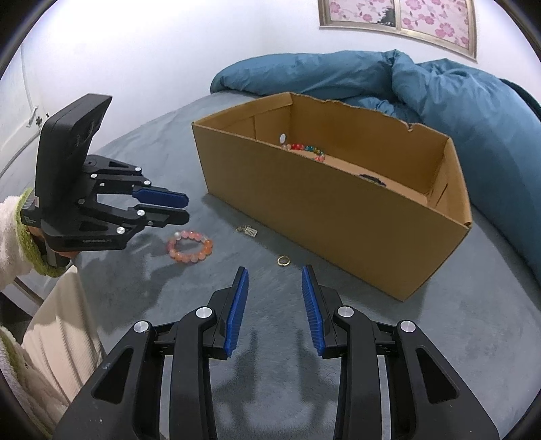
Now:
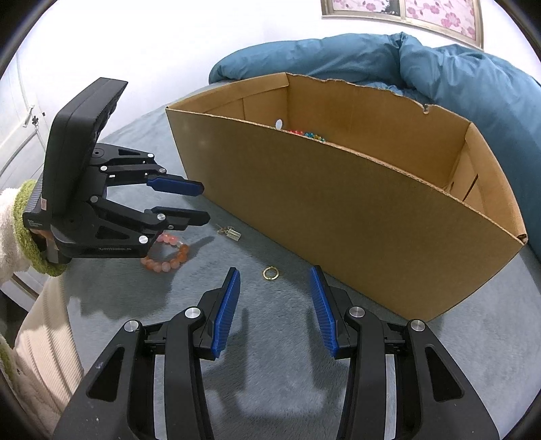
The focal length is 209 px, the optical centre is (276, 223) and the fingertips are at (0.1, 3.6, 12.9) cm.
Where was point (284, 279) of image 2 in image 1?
[295, 265]
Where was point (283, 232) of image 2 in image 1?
[292, 228]
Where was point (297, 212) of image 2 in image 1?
[304, 213]
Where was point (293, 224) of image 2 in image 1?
[301, 222]
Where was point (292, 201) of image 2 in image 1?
[300, 205]
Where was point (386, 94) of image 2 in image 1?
[376, 115]
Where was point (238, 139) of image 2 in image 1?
[251, 155]
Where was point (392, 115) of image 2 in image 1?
[381, 132]
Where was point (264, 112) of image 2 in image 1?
[271, 127]
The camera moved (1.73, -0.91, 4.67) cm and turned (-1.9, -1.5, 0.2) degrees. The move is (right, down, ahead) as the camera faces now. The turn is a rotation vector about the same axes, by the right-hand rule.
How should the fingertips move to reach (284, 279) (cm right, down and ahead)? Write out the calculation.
Match in image 1: (295, 265)
Lens distortion: too large to triangulate
Depth ≈ 16.5 cm
Right of the camera = (x - centre x) * depth / focal length = (284 - 276) * 16.5 / 209 = 0.6 cm
Down from the camera = (y - centre y) * depth / focal length = (279 - 223) * 16.5 / 209 = 4.4 cm
From the fingertips = (right, down, depth) - fingertips = (0.6, 4.4, 16.5) - (0.1, 3.6, 12.9) = (0.5, 0.8, 3.6) cm
Between the fingers? no
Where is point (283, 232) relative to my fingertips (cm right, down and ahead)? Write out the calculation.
Match in image 1: (292, 228)
Lens distortion: small
With the camera's turn undone = (292, 228) rotated by (1.9, 1.5, -0.2) degrees = (298, 221)
Disparity in x = 298 - 283 = 15 px
Pixels from centre = 298 - 276 = 22 px
Depth = (focal length * move right - pixels from centre * move ahead) / disparity = (209 * 1.73 - 22 * 4.67) / 15 = (361.57 - 102.74) / 15 = 258.83 / 15 = 17.3 cm
Right of the camera = (x - centre x) * depth / focal length = (283 - 276) * 17.3 / 209 = 0.6 cm
Down from the camera = (y - centre y) * depth / focal length = (232 - 223) * 17.3 / 209 = 0.7 cm
From the fingertips = (right, down, depth) - fingertips = (0.6, 0.7, 17.3) - (0.1, 3.6, 12.9) = (0.5, -2.9, 4.4) cm
Between the fingers? no
